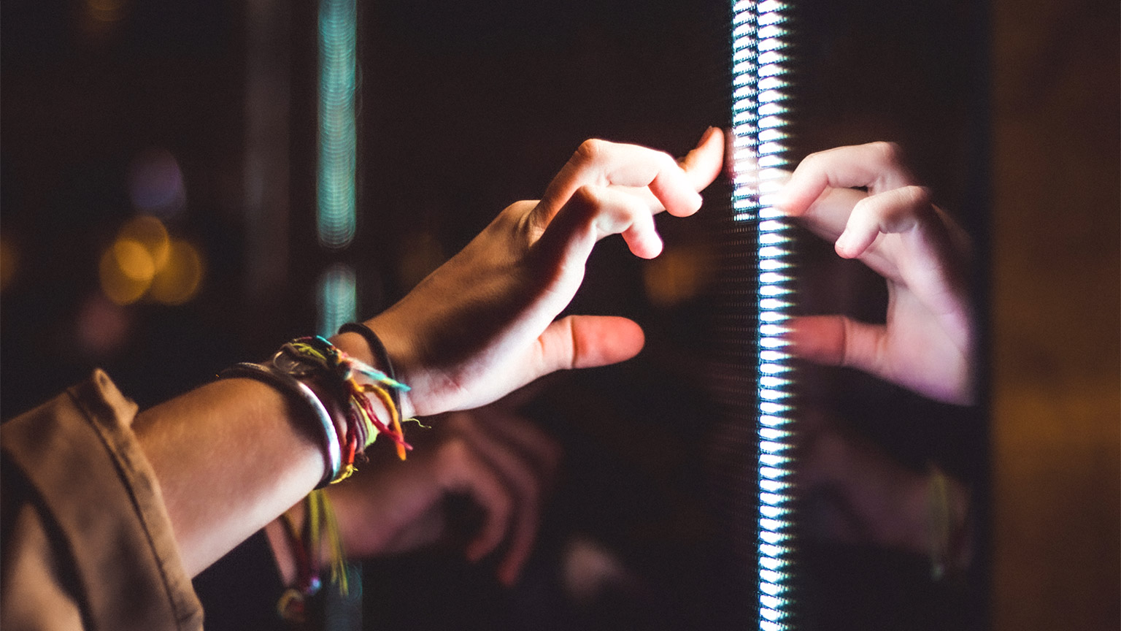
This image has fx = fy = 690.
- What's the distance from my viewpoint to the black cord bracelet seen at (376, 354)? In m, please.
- approximately 0.297 m
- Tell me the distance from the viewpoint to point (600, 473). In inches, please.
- approximately 13.0 in
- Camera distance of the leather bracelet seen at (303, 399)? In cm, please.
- approximately 27.7 cm
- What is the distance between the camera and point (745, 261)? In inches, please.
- approximately 10.7 in
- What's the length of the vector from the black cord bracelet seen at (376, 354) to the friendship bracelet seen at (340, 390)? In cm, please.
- approximately 2.3 cm
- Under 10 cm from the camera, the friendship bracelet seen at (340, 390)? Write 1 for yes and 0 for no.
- 0
